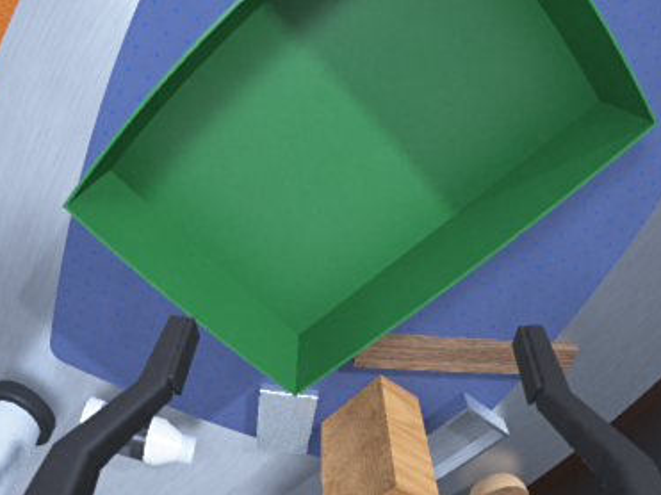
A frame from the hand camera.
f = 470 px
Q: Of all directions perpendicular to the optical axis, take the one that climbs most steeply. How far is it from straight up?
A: About 63°
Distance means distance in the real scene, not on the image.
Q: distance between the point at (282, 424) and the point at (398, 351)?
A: About 5 in
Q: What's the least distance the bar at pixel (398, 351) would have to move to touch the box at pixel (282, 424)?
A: About 2 in
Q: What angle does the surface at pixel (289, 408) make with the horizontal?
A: About 0°
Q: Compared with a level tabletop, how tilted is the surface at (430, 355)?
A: About 0°
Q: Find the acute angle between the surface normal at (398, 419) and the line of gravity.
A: About 90°
